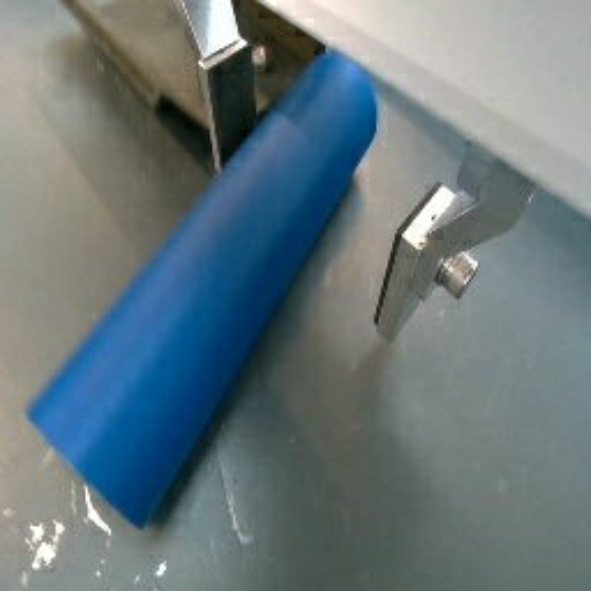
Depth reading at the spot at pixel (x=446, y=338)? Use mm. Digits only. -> 146
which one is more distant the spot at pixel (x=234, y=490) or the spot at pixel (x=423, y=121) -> spot at pixel (x=423, y=121)
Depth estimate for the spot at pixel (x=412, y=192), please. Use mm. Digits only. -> 179
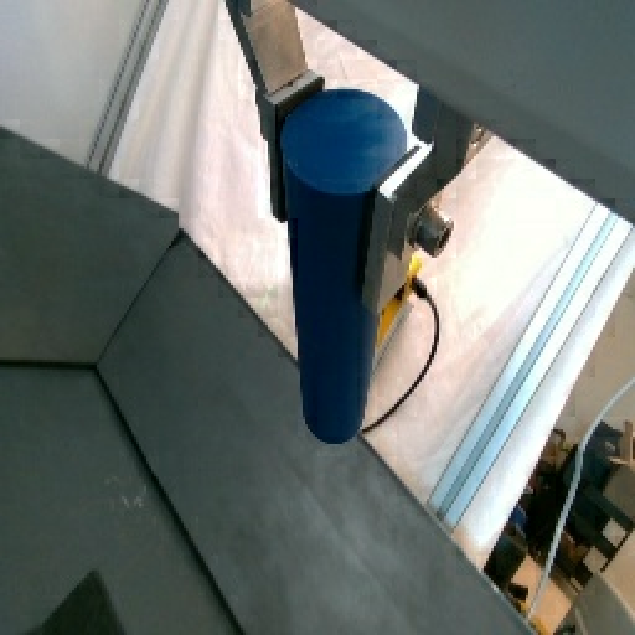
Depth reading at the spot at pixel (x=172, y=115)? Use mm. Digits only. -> 820
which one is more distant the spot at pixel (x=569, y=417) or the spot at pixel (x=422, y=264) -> spot at pixel (x=569, y=417)
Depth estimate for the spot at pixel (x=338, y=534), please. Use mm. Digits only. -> 414
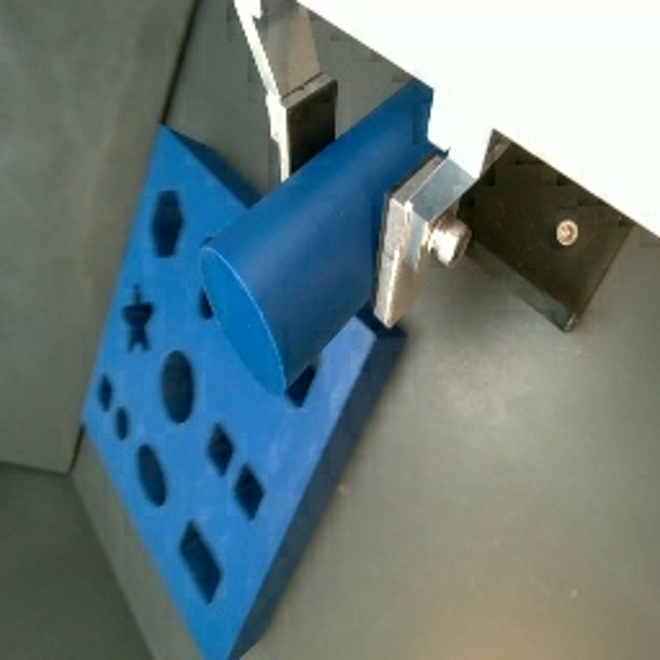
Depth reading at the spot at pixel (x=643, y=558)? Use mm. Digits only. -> 196
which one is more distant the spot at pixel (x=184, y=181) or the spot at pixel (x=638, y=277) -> spot at pixel (x=184, y=181)
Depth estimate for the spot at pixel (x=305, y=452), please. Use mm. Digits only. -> 246
